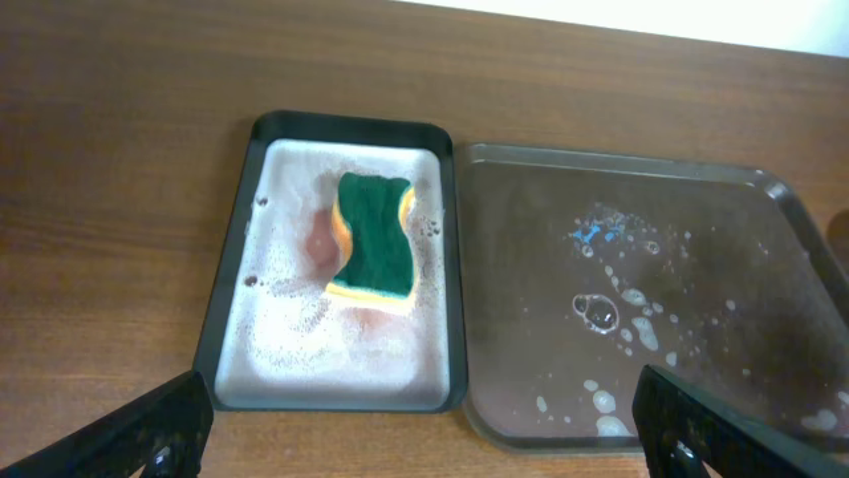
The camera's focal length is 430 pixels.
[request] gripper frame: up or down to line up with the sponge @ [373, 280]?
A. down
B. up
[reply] A. down
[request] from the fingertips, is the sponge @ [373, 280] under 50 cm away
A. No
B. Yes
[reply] B. Yes
